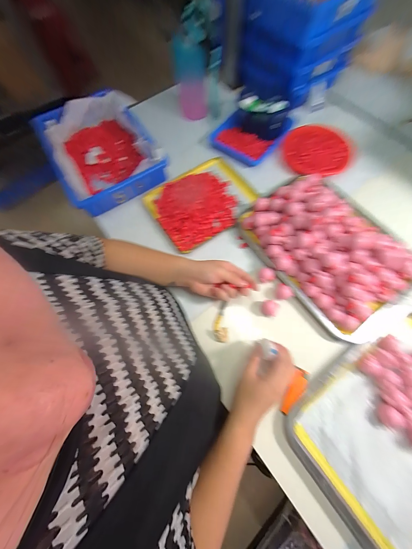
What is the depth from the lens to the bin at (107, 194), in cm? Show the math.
Edges: (60, 106), (113, 208)
Actual size parallel to the image plane ≈ 31.0 cm
Size in the image = √((113 − 60)² + (208 − 106)²) = 115 px
Focal length ≈ 200 px
Depth = focal length × actual size ÷ size in the image = 200 × 31.0 ÷ 115 = 53.9 cm
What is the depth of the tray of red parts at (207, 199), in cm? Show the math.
Edges: (161, 228), (244, 178)
Actual size parallel to the image plane ≈ 24.3 cm
Size in the image = √((244 − 161)² + (228 − 178)²) = 97 px
Depth = focal length × actual size ÷ size in the image = 200 × 24.3 ÷ 97 = 50.1 cm
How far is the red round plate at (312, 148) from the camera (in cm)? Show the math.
Edges: (281, 151), (353, 151)
Actual size parallel to the image plane ≈ 19.1 cm
Size in the image = 353 − 281 = 72 px
Depth = focal length × actual size ÷ size in the image = 200 × 19.1 ÷ 72 = 53.1 cm
